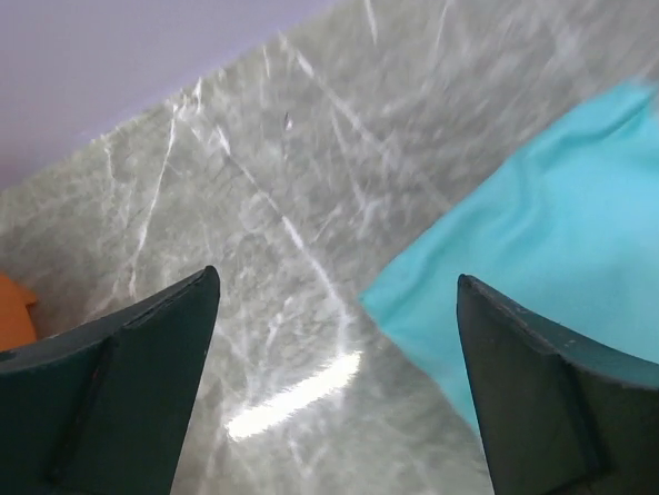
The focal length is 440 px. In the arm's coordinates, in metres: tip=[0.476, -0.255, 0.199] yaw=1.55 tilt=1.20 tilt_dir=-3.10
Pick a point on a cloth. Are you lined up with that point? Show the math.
Cloth: at (589, 228)
Spot straight below the gripper: (381, 329)
Offset right in the picture ≈ 0.143 m
Offset up in the picture ≈ 0.066 m
Picture right, in the arm's axes = (cos(yaw), sin(yaw)) = (cos(1.55), sin(1.55)) = (0.021, 1.000)
Picture up, in the arm's axes = (-sin(yaw), cos(yaw)) = (-1.000, 0.021)
Move = offset right × picture right + offset up × picture up = 0.143 × (0.021, 1.000) + 0.066 × (-1.000, 0.021) = (-0.063, 0.144) m
New position = tip + move = (0.476, -0.255) + (-0.063, 0.144) = (0.413, -0.111) m
Distance to move = √((-0.063)² + 0.144²) = 0.157 m
Lined up (within 0.02 m)? 0.157 ≥ 0.02, so no
